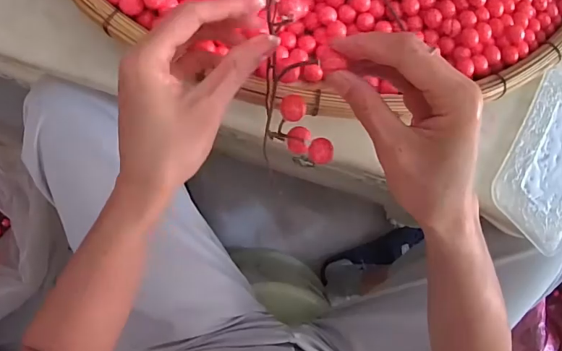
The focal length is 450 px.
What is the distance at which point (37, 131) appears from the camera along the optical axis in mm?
415

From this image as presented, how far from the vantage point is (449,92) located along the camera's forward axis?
21.1 cm

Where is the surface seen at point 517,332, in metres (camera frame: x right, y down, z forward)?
(0.419, 0.275, 0.653)

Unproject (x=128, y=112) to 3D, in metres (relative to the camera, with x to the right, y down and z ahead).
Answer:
(-0.082, -0.033, 0.228)

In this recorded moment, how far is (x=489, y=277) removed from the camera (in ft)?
0.94

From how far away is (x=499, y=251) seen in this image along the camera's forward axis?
20.94 inches

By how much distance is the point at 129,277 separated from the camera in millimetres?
282

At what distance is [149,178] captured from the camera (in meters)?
0.23

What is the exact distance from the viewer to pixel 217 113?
23.9 centimetres

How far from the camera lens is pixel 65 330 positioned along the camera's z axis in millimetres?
290

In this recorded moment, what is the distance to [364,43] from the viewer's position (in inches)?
8.86
